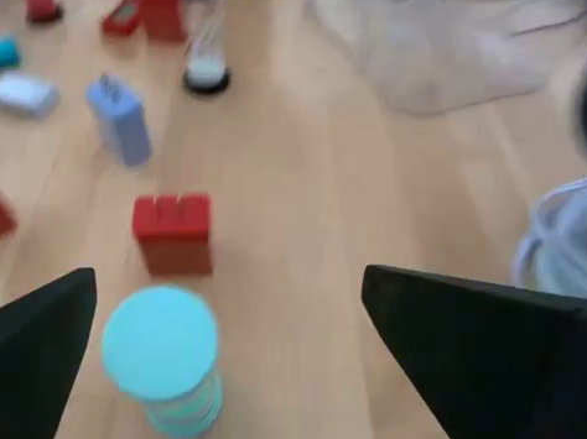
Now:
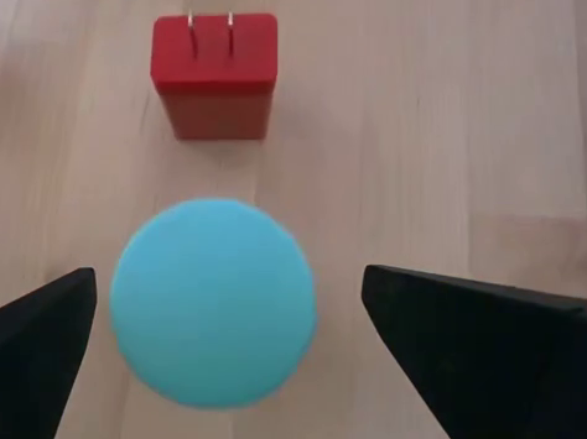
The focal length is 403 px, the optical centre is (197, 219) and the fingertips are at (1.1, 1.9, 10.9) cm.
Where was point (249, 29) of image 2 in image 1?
[192, 202]
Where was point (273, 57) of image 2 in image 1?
[207, 217]
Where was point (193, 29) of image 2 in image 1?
[158, 202]
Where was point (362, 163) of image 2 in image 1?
[280, 287]
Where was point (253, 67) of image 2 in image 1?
[195, 223]
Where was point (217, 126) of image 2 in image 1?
[177, 264]
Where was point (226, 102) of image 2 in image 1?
[180, 245]
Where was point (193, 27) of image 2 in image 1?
[158, 202]
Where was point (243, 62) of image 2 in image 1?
[189, 220]
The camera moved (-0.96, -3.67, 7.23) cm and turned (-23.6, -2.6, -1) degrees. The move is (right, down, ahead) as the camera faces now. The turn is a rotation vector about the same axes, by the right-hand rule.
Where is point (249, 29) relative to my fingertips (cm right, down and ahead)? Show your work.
In image 1: (192, 202)
Lens distortion: small
Without the rotation = (192, 202) rotated by (23.6, 2.6, 1) degrees = (213, 22)
Parallax in x = 213 − 249 = -36 px
Pixels from centre = 213 − 197 = 16 px
Depth = (focal length × move right − pixels from centre × move ahead) ÷ parallax = (403 × (-0.96) − 16 × 7.23) ÷ (-36) = (-386.88 − 115.68) ÷ (-36) = -502.56 ÷ (-36) = 14.0 cm
Right of the camera = (x − centre x) × depth ÷ focal length = (249 − 197) × 14.0 ÷ 403 = 1.8 cm
Down from the camera = (y − centre y) × depth ÷ focal length = (29 − 219) × 14.0 ÷ 403 = -6.6 cm
Offset = (right, down, depth) − fingertips = (1.8, -6.6, 14.0) − (1.1, 1.9, 10.9) = (0.7, -8.5, 3.1) cm
If I closed now, would that point be between the fingertips? no
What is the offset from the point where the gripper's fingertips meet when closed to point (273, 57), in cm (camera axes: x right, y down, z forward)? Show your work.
In image 1: (207, 217)
Lens distortion: small
Without the rotation = (207, 217) rotated by (23.6, 2.6, 1) degrees = (229, 41)
Parallax in x = 229 − 273 = -44 px
Pixels from centre = 229 − 197 = 32 px
Depth = (focal length × move right − pixels from centre × move ahead) ÷ parallax = (403 × (-0.96) − 32 × 7.23) ÷ (-44) = (-386.88 − 231.36) ÷ (-44) = -618.24 ÷ (-44) = 14.1 cm
Right of the camera = (x − centre x) × depth ÷ focal length = (273 − 197) × 14.1 ÷ 403 = 2.7 cm
Down from the camera = (y − centre y) × depth ÷ focal length = (57 − 219) × 14.1 ÷ 403 = -5.7 cm
Offset = (right, down, depth) − fingertips = (2.7, -5.7, 14.1) − (1.1, 1.9, 10.9) = (1.6, -7.6, 3.2) cm
If I closed now, would that point be between the fingertips? no
